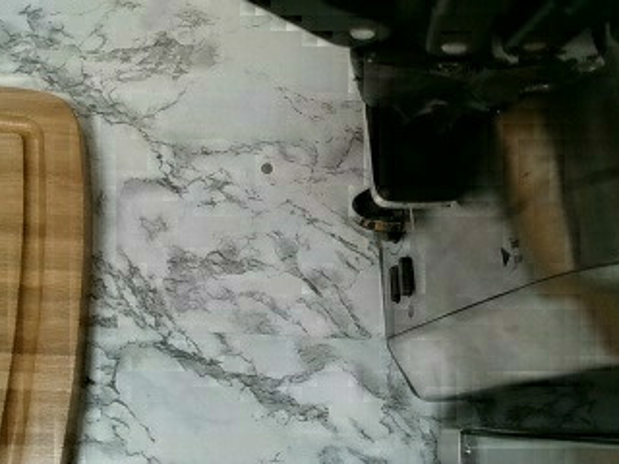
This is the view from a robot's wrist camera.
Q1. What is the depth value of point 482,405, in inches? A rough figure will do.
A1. About 12 in.

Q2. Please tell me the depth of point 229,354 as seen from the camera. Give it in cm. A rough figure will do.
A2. I'd estimate 28 cm.

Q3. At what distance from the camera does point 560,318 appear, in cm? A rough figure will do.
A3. That's 15 cm.

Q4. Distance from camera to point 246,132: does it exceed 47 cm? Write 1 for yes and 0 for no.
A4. 0

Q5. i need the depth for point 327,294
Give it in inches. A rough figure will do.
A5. Around 12 in.

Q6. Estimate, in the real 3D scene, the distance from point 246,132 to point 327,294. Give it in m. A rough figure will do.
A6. Approximately 0.10 m.

